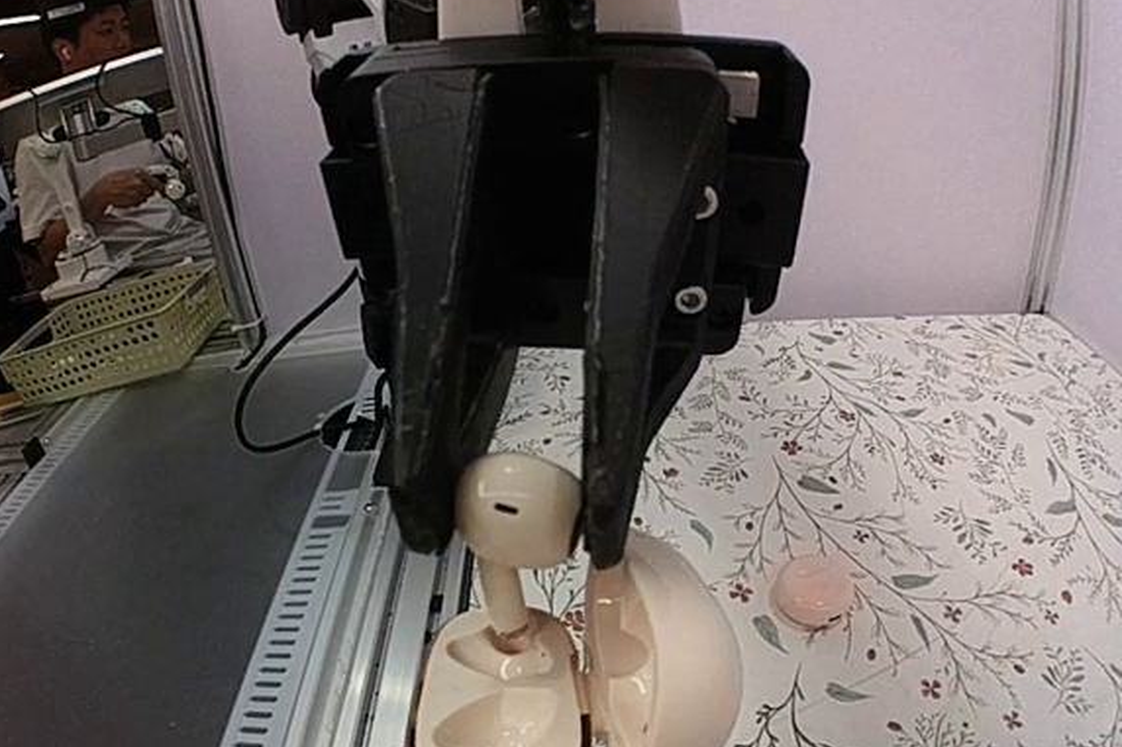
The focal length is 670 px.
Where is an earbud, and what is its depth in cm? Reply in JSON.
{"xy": [518, 502], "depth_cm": 8.1}
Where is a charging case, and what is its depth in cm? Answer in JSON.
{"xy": [509, 728], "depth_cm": 7.6}
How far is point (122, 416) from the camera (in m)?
0.690
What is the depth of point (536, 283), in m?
0.130
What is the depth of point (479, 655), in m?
0.084
